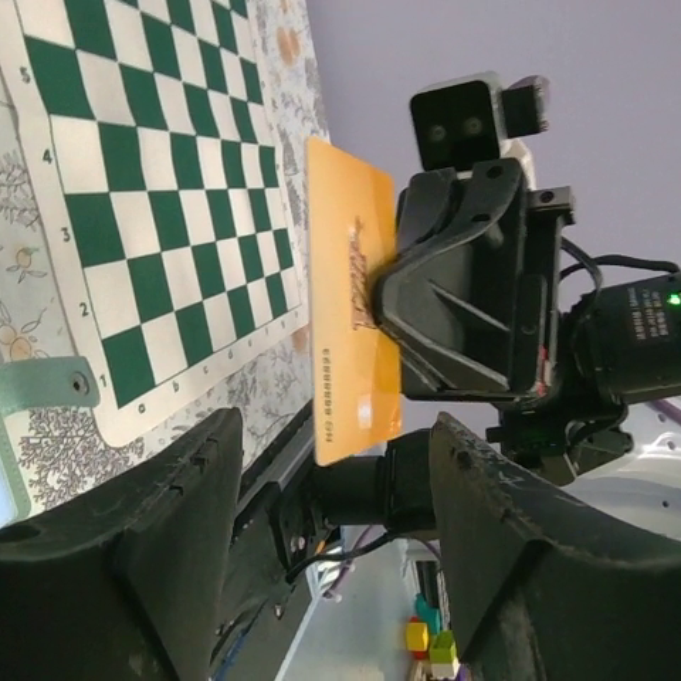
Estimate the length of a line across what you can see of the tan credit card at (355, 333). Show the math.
True size: about 8.5 cm
Edges: (349, 155), (359, 451)
Apparent size = sqrt((359 - 349)^2 + (451 - 155)^2) = 296 px
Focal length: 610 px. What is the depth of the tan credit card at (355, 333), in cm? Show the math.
Distance from the camera = focal length * true size / apparent size = 610 * 8.5 / 296 = 17.5 cm
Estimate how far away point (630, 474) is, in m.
0.411
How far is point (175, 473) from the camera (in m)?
0.100
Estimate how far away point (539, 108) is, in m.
0.284
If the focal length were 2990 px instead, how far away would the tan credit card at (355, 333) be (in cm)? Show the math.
Distance from the camera = focal length * true size / apparent size = 2990 * 8.5 / 296 = 85.9 cm
